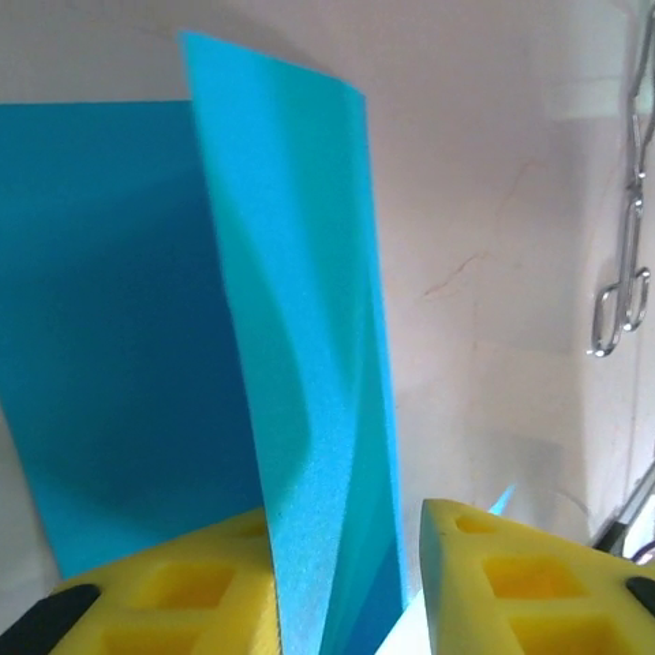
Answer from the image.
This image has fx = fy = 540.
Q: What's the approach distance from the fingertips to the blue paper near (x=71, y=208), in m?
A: 0.017
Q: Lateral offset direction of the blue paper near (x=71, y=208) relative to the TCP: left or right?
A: left
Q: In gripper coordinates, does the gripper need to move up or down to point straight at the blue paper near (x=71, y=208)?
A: up
